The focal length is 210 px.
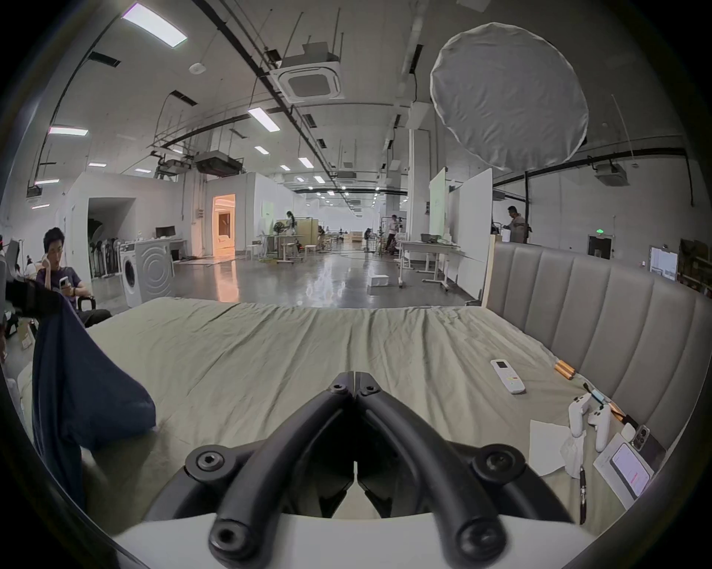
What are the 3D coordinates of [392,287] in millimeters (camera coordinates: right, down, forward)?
(573, 44, 3295)

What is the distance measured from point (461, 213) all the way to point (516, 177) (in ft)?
19.839

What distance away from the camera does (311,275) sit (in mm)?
4126

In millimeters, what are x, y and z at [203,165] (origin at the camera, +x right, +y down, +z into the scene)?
(-4937, -3853, 4865)

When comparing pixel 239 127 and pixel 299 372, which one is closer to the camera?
pixel 299 372

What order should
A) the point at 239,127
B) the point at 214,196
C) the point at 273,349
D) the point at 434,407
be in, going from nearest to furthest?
the point at 434,407 < the point at 273,349 < the point at 239,127 < the point at 214,196

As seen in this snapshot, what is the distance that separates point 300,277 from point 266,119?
359.9 centimetres

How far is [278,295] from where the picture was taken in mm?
2891

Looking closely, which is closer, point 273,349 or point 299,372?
point 299,372

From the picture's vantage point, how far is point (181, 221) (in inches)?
215.75

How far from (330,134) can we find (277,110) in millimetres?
3371

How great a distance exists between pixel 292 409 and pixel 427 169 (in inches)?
253.15

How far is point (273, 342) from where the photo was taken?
0.629 metres

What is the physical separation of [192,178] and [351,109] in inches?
230.81

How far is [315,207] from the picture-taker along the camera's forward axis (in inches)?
279.94

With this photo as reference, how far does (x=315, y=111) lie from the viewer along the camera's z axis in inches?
200.78

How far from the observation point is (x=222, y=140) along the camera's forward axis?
16.705 feet

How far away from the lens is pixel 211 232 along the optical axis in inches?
246.29

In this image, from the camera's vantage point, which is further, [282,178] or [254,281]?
[282,178]

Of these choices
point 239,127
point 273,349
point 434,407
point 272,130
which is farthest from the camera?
point 239,127

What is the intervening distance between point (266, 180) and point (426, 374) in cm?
808.3

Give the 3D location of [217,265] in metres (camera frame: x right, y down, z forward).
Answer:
(-3.925, -0.560, 5.092)

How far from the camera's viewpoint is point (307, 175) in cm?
721.3
